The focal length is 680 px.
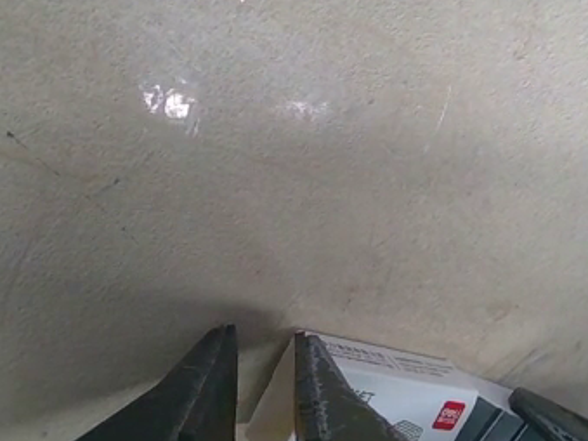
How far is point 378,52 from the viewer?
0.441 feet

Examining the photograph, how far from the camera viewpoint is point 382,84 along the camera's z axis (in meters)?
0.138

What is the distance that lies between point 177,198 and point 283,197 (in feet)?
0.073

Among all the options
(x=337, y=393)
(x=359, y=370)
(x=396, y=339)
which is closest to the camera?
(x=337, y=393)

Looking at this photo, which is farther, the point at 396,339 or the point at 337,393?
the point at 396,339

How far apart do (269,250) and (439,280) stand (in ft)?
0.166

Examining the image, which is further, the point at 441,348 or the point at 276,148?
the point at 441,348

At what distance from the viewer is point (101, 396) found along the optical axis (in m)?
0.143

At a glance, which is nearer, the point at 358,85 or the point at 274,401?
the point at 358,85

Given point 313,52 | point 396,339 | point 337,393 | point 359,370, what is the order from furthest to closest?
point 396,339 → point 359,370 → point 313,52 → point 337,393

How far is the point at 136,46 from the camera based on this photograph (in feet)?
0.374

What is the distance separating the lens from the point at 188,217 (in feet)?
0.435

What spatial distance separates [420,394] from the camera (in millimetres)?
163

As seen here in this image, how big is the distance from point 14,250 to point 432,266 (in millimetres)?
97

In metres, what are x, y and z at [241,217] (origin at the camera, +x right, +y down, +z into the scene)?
(-0.011, 0.000, 0.138)

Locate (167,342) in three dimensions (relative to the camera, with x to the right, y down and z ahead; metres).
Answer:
(-0.027, 0.026, 0.144)

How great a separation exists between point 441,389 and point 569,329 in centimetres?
6.4

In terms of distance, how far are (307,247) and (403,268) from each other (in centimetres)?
2.9

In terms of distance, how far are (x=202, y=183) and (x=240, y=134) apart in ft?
0.039

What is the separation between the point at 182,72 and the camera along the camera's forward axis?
4.70 inches

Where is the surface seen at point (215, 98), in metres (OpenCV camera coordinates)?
(-0.014, -0.022, 0.124)

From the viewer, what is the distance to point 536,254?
18.3 centimetres

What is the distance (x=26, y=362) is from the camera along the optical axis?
0.432ft
